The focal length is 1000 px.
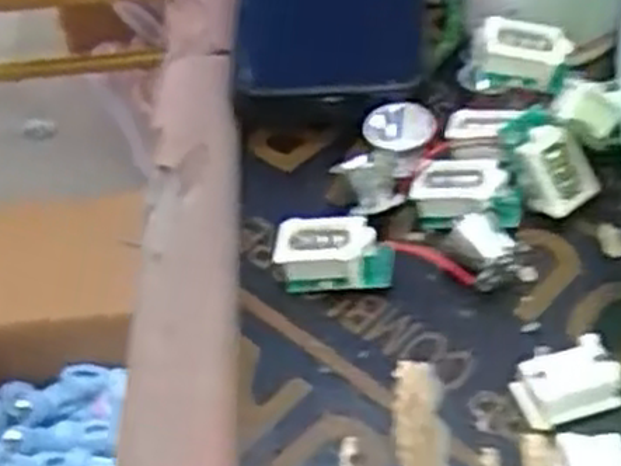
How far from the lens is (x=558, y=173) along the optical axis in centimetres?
33.1

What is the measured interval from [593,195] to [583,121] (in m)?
0.030

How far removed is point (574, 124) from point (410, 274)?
72 mm

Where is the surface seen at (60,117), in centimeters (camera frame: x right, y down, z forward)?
(-33.5, -15.6, 135.9)

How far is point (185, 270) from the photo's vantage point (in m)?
0.323

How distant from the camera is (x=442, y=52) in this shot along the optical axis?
39.6 cm

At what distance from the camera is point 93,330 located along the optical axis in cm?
103.9

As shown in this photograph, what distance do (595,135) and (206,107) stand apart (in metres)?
0.142

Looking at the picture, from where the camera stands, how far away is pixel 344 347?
307 millimetres

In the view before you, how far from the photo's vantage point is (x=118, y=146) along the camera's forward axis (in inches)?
53.07

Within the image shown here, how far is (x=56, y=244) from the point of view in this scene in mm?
1215

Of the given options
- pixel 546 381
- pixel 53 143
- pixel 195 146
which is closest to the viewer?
pixel 546 381

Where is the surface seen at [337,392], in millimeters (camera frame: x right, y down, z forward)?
(8, 47, 295)

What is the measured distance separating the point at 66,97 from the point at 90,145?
0.086 meters

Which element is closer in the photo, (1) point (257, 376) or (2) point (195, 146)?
(1) point (257, 376)

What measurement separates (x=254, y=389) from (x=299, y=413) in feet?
0.055

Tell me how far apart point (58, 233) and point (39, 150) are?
0.259 metres

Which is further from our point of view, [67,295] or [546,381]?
[67,295]

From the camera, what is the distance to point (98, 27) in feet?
4.681

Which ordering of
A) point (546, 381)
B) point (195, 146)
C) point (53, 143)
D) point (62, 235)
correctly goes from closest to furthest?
point (546, 381), point (195, 146), point (62, 235), point (53, 143)

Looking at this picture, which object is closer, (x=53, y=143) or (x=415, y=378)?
(x=415, y=378)

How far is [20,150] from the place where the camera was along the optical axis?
56.78 inches

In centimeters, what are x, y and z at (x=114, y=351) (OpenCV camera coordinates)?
(-20.4, 12.3, 104.6)
